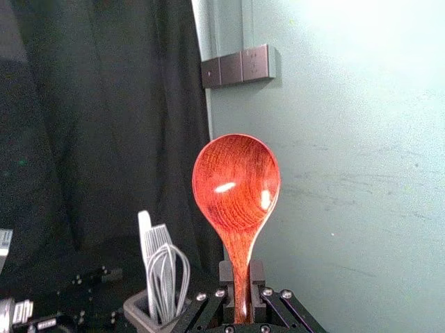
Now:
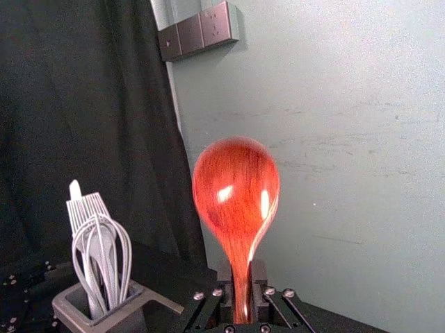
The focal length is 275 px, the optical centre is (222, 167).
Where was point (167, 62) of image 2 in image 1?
[207, 89]
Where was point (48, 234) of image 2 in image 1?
[89, 236]
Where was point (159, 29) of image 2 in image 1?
[202, 60]
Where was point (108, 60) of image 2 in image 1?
[154, 85]
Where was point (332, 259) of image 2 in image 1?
[346, 287]
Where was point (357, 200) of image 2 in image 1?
[373, 235]
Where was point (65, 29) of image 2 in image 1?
[121, 58]
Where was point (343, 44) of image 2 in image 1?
[371, 93]
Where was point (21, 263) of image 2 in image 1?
[67, 260]
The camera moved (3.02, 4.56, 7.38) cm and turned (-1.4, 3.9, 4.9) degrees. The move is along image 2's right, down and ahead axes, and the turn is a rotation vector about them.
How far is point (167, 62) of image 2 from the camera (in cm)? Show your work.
Match in image 1: (207, 89)
Lens distortion: small
With the camera's turn undone = (207, 89) rotated by (1.4, -3.9, -4.9) degrees = (181, 84)
Parallax in y = 84 - 62 = 22 px
Pixels from centre = 84 - 167 = -83 px
Depth = (focal length · move down - pixels from centre · move ahead) / parallax = (275 · 4.56 - (-83) · 7.38) / 22 = (1254 - (-612.54)) / 22 = 1866.54 / 22 = 84.8 cm
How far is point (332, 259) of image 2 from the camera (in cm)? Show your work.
Match in image 1: (346, 287)
Lens distortion: small
With the camera's turn undone = (346, 287) rotated by (1.4, -3.9, -4.9) degrees = (332, 266)
Parallax in y = 266 - 259 = 7 px, too small to triangulate
Estimated depth ≈ 70.9 cm
